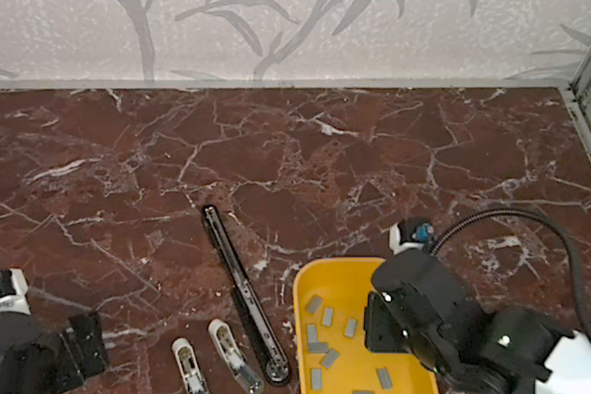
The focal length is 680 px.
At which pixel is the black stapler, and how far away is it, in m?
(255, 321), 0.917 m
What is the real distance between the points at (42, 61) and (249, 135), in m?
0.408
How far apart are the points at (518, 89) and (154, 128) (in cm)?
67.1
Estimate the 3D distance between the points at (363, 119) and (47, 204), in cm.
55.6
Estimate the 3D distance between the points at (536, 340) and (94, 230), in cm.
67.2
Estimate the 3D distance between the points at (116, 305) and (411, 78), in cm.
69.5
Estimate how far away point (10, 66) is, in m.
1.249
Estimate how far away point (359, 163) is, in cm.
113.5
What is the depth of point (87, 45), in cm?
121.7
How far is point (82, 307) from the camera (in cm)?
96.3
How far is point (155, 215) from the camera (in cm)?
106.1
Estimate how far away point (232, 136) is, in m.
1.167
